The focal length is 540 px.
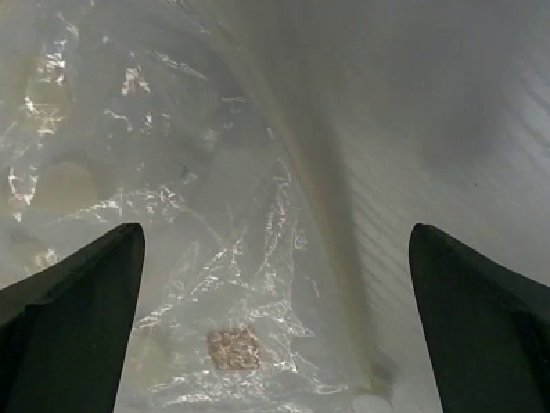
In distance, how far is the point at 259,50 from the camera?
0.16 meters

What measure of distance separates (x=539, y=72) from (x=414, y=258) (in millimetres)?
63

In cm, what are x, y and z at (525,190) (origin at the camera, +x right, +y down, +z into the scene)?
(7.6, -0.5, 16.4)

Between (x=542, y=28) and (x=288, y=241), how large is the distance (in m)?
0.10

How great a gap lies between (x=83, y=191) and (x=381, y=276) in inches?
4.50

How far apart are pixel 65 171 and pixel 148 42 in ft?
0.21

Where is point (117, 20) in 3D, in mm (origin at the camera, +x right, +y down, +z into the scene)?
(-51, -60, 171)

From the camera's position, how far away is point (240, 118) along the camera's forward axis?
17.6cm

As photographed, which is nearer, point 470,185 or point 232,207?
point 470,185

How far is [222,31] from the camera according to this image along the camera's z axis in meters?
0.16

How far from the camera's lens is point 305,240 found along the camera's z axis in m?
0.19

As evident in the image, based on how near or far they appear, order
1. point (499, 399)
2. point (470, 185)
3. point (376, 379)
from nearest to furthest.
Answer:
point (499, 399) → point (470, 185) → point (376, 379)

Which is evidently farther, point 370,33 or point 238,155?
point 238,155

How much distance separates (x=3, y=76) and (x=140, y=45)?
5.7 cm

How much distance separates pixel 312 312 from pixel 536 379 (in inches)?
5.23

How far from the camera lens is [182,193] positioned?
0.640ft

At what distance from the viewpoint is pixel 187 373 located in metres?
0.24

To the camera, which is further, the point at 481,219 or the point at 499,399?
the point at 481,219

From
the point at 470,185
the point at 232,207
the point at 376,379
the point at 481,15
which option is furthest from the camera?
the point at 376,379

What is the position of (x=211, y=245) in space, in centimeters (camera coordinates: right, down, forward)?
(-2.3, 1.4, 20.2)

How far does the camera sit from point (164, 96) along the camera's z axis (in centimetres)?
17.9

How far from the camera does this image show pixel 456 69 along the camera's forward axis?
153 millimetres

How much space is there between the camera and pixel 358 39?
0.15 metres
